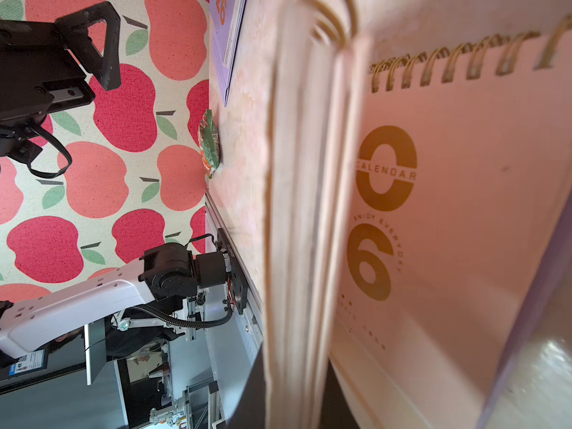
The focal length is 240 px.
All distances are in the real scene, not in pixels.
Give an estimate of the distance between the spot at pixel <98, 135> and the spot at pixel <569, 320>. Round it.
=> 76 cm.
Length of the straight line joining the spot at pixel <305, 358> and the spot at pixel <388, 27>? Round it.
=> 15 cm.
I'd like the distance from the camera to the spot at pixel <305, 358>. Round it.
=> 6 cm.
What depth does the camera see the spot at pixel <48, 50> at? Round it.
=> 22 cm.
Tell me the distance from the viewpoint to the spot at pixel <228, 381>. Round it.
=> 60 cm.
